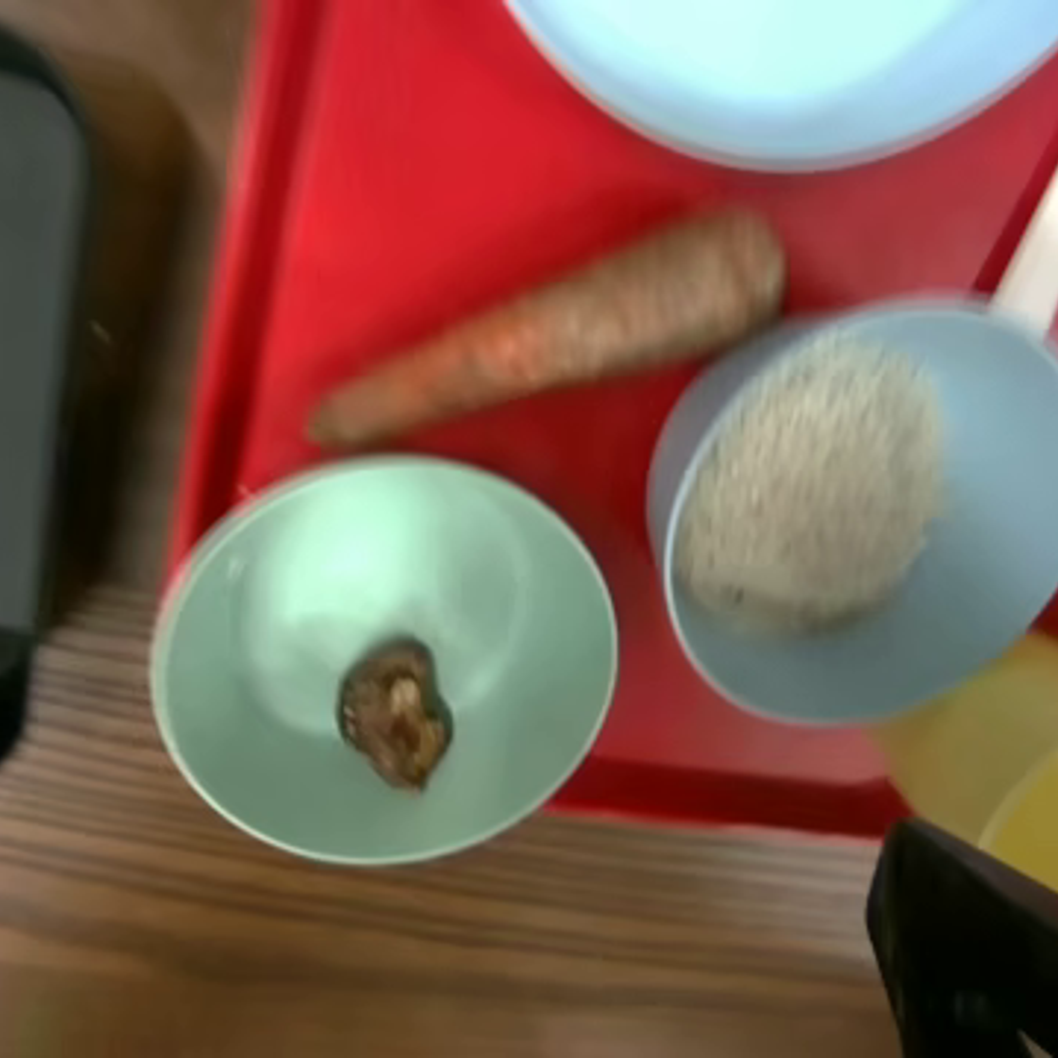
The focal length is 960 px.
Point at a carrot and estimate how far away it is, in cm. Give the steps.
Location: (665, 298)
Edges: (355, 446), (781, 248)
Span in pixels = sqrt((781 - 355)^2 + (446 - 248)^2) = 470 px
Physical span ≈ 11.9 cm
Depth = focal length * physical span / span in pixels = 960 * 11.9 / 470 = 24.3 cm
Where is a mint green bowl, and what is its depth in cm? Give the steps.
Location: (398, 545)
Edges: (154, 661), (615, 661)
Span in pixels = 615 - 154 = 461 px
Physical span ≈ 11.9 cm
Depth = focal length * physical span / span in pixels = 960 * 11.9 / 461 = 24.8 cm
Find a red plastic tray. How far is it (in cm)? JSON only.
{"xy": [436, 177], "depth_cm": 24.3}
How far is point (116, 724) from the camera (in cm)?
29.3
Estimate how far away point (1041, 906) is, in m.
0.072
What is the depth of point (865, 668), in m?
0.291
